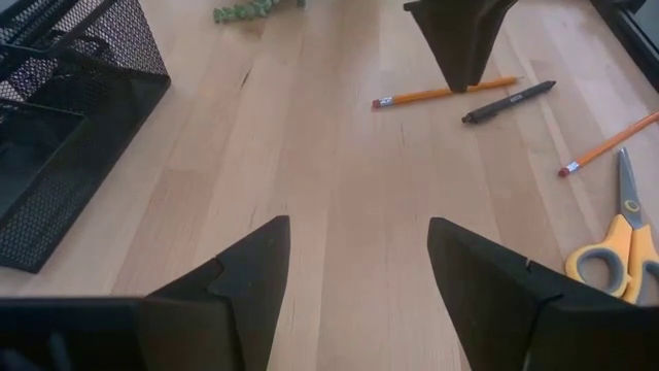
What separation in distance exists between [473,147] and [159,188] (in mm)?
282

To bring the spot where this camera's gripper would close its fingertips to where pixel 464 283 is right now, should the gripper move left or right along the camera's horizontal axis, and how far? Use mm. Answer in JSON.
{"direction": "right", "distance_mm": 23}

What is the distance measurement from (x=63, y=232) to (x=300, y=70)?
0.259 meters

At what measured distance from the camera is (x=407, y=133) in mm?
325

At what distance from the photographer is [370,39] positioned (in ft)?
1.347

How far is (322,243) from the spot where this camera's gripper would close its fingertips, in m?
0.147

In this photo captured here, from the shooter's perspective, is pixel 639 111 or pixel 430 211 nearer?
pixel 430 211

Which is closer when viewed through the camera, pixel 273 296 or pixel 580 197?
pixel 273 296

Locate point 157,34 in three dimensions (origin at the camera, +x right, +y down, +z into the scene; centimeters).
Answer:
(-19.9, -17.4, 38.3)

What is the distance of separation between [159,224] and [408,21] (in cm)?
39.0

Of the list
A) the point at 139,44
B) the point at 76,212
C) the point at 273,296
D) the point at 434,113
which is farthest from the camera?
the point at 434,113

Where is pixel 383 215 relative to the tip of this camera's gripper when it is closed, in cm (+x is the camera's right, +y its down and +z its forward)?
(3.3, 0.6, 16.2)

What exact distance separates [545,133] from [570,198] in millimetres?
79

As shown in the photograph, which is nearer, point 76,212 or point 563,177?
point 76,212

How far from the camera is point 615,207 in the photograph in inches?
11.59

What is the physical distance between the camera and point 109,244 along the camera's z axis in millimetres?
239

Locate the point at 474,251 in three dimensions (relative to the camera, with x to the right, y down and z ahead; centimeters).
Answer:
(3.5, 1.6, 8.2)

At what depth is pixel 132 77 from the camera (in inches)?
11.39

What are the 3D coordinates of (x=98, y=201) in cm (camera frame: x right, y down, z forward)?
(-17.9, 1.2, 25.7)

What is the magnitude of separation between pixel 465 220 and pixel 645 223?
15.6 centimetres

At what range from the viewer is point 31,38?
0.232m

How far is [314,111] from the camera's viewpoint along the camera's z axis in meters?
0.332

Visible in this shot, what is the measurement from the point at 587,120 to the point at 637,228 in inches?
5.39

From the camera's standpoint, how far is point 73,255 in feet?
0.762

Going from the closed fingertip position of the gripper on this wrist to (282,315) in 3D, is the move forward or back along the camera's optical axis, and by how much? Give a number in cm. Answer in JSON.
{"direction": "forward", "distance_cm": 11.2}

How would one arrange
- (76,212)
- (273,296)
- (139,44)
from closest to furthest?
(273,296) < (76,212) < (139,44)

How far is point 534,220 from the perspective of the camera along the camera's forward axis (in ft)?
0.921
